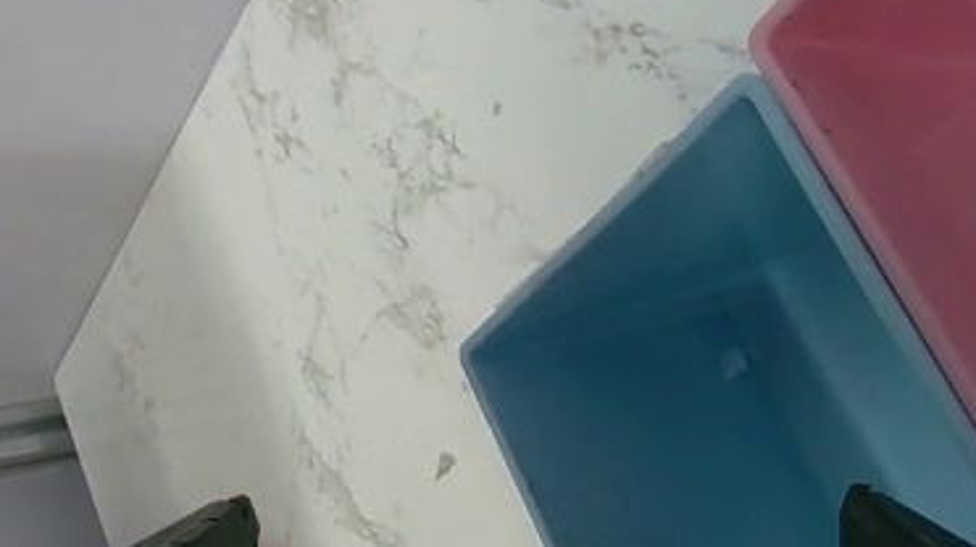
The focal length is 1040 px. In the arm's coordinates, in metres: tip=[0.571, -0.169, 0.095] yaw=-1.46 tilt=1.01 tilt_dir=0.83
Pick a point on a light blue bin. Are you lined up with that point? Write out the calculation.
Light blue bin: at (711, 366)
Going straight down, the gripper lands at: (838, 426)
Gap right in the picture ~ -0.022 m
Gap up in the picture ~ 0.010 m
Picture right, in the arm's axes = (cos(yaw), sin(yaw)) = (cos(-1.46), sin(-1.46)) = (0.111, -0.994)
Picture up, in the arm's axes = (-sin(yaw), cos(yaw)) = (0.994, 0.111)
Move = gap right * picture right + gap up * picture up = -0.022 * (0.111, -0.994) + 0.010 * (0.994, 0.111) = (0.007, 0.023) m
Target = tip + move = (0.571, -0.169) + (0.007, 0.023) = (0.578, -0.146) m
Length of the move = sqrt(0.007**2 + 0.023**2) = 0.024 m
Lined up (within 0.02 m)? 0.024 >= 0.02, so no
